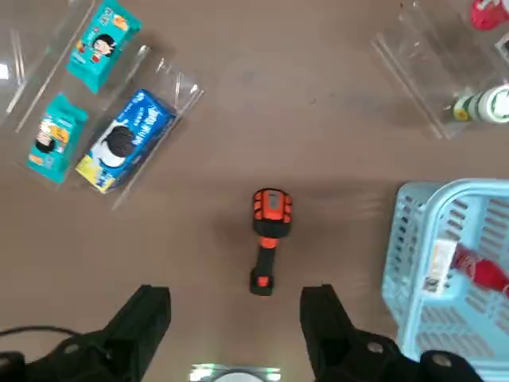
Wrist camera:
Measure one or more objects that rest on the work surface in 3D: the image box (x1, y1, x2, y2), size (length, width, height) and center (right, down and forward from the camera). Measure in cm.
1. orange black toy drill: [250, 189, 293, 296], [19.0, 7.0, 9.0], [1.9, 9.4, 57.9] cm

